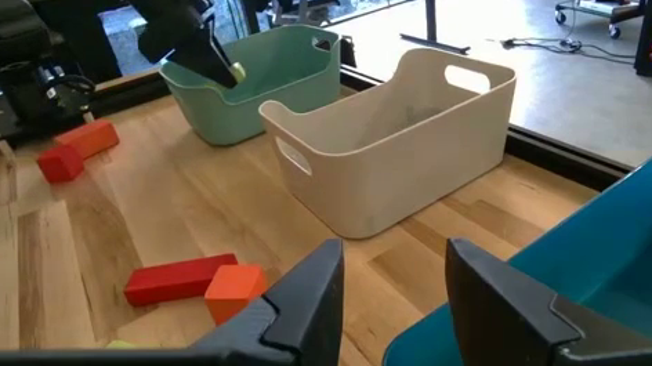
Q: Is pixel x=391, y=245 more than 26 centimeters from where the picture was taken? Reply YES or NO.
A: YES
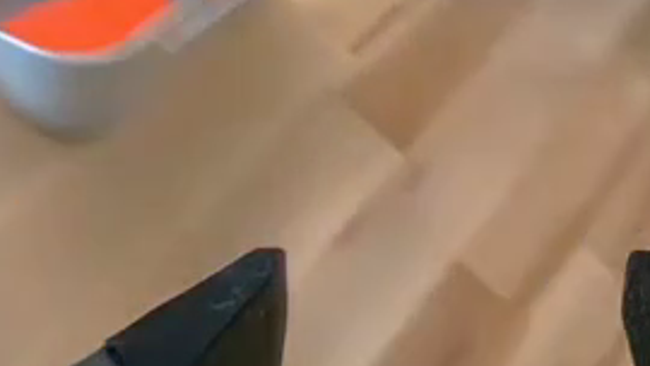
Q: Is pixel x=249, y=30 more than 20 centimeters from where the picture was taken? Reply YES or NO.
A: YES
